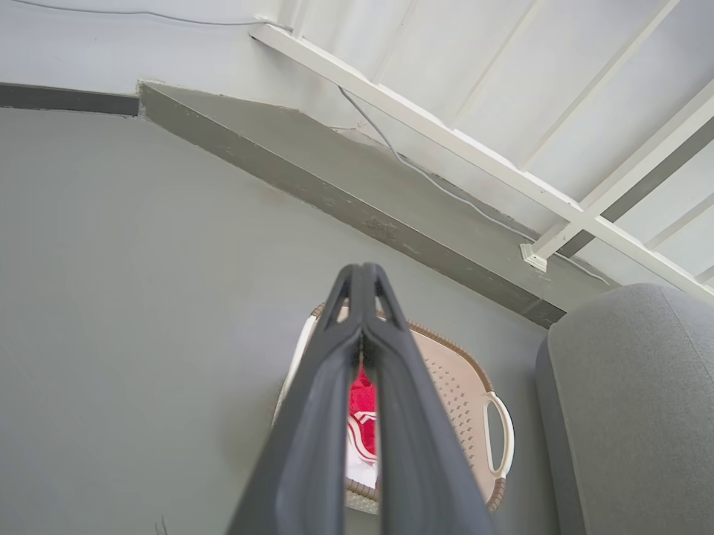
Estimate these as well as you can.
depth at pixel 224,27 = 64 cm
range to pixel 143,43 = 60 cm
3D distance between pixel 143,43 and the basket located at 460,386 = 77 cm
